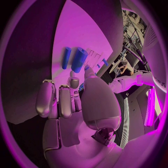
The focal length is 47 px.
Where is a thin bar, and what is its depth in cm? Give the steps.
Location: (66, 58)
Edge pixels: (63, 68), (68, 47)
Apparent size = √((68 − 63)² + (68 − 47)²) = 22 px
Real size ≈ 5.0 cm
Distance = focal length × real size / apparent size = 47 × 5.0 / 22 = 10.7 cm
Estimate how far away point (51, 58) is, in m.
0.095
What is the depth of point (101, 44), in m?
0.166
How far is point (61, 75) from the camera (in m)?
0.158
